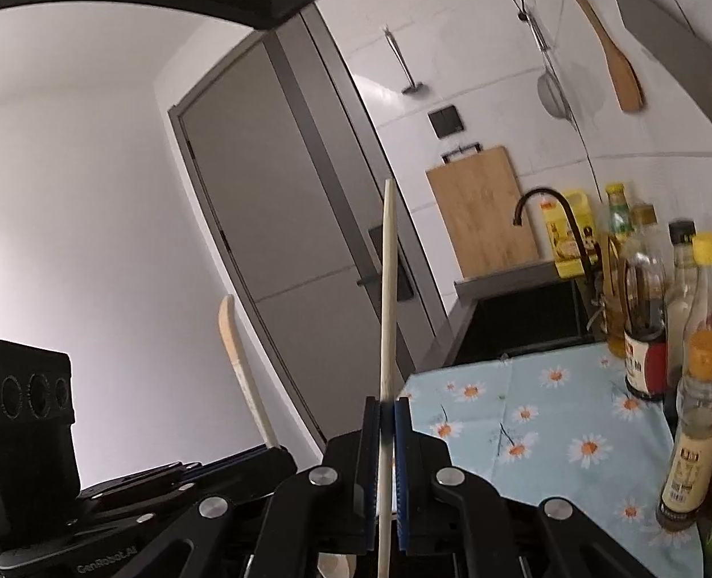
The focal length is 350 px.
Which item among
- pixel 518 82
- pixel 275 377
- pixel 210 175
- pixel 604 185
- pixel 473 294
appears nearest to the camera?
pixel 604 185

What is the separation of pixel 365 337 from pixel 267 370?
61.2 centimetres

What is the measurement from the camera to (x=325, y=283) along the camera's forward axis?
139.0 centimetres

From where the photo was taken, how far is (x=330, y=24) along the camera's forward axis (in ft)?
3.210

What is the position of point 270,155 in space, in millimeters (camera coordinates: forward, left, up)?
(1292, 343, 532)

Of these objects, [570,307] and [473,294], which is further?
[473,294]

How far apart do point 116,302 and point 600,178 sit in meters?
1.692

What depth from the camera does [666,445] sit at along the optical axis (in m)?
0.250

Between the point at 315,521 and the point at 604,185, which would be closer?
the point at 315,521

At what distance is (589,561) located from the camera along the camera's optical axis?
42 millimetres

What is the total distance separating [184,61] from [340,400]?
1847mm

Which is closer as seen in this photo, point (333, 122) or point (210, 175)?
point (333, 122)

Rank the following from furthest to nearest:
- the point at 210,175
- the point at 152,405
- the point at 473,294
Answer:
the point at 210,175 > the point at 152,405 > the point at 473,294

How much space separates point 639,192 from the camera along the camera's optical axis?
0.438 meters

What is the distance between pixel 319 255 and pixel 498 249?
2.212 feet

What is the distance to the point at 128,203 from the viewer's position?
50.17 inches

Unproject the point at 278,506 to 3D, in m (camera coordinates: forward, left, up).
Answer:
(0.065, 0.018, -0.047)

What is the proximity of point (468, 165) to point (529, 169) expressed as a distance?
18.4cm

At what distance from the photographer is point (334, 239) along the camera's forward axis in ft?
4.261

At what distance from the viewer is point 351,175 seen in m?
1.175

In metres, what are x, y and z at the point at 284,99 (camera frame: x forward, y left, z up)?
(1.177, 0.281, 0.727)

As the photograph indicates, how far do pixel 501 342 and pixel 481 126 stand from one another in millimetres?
631

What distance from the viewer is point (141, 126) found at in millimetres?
1354
